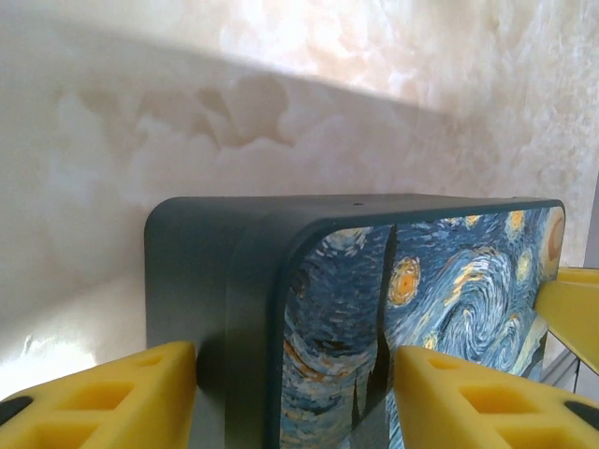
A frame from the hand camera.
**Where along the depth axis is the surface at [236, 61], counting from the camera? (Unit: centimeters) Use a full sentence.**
The distance from the camera to the surface at [236, 61] is 13.4cm.

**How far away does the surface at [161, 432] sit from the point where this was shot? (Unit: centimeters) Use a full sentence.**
The camera sees the surface at [161, 432] at a depth of 7.0cm.

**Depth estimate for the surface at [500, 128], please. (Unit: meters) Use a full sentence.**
The range from the camera to the surface at [500, 128] is 0.287m.

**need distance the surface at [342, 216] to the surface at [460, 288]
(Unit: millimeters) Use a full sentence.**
Measured in 3D, the distance from the surface at [342, 216] to the surface at [460, 288] is 57mm.

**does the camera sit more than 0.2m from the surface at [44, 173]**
No

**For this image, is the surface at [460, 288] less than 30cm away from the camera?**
Yes

